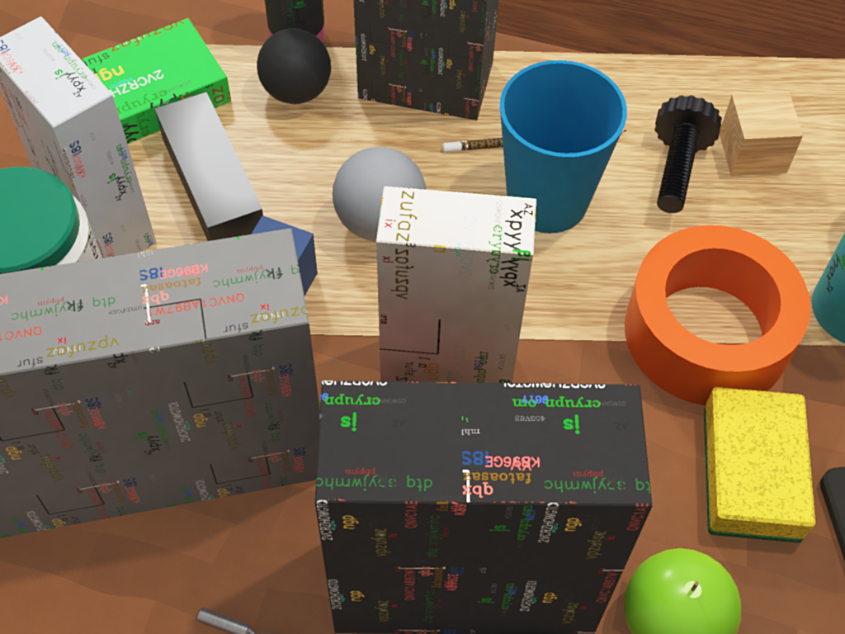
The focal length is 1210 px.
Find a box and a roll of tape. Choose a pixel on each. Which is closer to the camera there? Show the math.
Box: pixel (478, 503), depth ≈ 55.3 cm
Roll of tape: pixel (732, 274), depth ≈ 83.3 cm
Compare the depths: 55.3 < 83.3
Closer to the camera: box
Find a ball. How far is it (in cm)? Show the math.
Position in the image: (294, 66)
Edges: (293, 28), (293, 103)
Apparent size = 103 - 28 = 75 px
Real size ≈ 5.5 cm
Depth = focal length * real size / apparent size = 1210 * 5.5 / 75 = 88.7 cm
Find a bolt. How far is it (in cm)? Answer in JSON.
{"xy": [683, 139], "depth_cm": 88.3}
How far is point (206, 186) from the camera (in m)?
0.851
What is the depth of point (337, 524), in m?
0.575
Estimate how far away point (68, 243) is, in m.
0.712
